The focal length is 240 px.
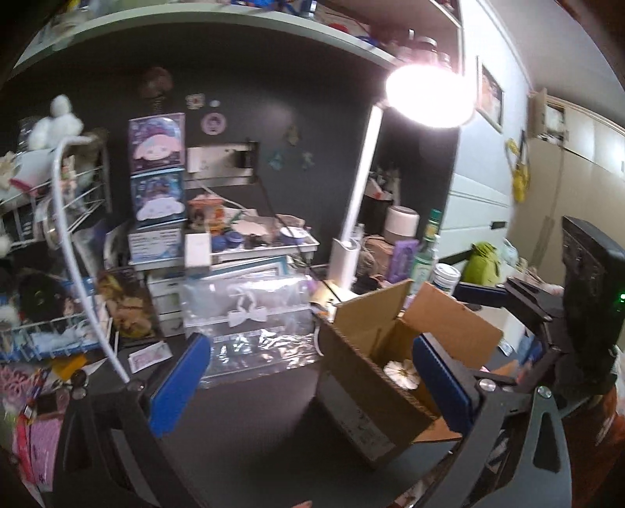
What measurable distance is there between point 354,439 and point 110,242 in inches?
18.57

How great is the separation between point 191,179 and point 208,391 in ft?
1.36

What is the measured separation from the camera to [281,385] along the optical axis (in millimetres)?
339

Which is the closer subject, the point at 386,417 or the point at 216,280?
the point at 386,417

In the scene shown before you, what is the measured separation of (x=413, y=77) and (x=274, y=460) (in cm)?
58.2

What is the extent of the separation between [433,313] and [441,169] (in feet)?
1.40

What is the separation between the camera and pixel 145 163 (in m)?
0.27

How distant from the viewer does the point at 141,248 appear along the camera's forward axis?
0.32 meters

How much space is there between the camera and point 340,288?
21.72 inches

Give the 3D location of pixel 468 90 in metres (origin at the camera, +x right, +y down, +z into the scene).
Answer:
(0.241, -0.267, 0.234)

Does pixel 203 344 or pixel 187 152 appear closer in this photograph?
pixel 203 344

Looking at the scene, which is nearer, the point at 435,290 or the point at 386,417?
the point at 386,417

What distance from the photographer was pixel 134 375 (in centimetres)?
28.6

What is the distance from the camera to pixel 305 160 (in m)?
0.56

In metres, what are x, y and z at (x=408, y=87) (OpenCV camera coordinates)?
(0.159, -0.290, 0.291)

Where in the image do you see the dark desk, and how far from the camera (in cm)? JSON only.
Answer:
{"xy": [254, 430], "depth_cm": 26.1}

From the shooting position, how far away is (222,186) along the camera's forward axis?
49.1cm

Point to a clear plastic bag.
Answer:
(250,313)

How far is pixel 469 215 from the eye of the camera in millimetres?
915
